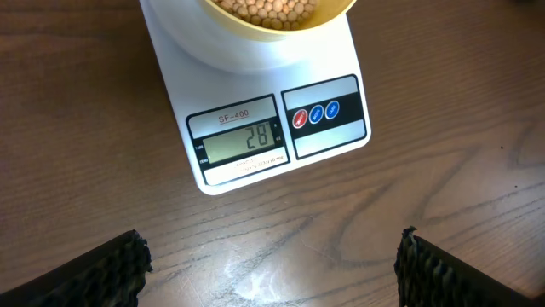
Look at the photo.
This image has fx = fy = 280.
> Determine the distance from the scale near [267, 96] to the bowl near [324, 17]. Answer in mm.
69 millimetres.
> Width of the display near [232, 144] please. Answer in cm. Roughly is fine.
2 centimetres.
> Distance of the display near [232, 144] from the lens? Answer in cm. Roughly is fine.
21 centimetres.
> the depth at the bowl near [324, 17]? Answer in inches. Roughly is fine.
6 inches.
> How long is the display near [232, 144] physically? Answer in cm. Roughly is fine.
5 centimetres.
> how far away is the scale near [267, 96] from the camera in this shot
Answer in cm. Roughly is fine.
21 centimetres.
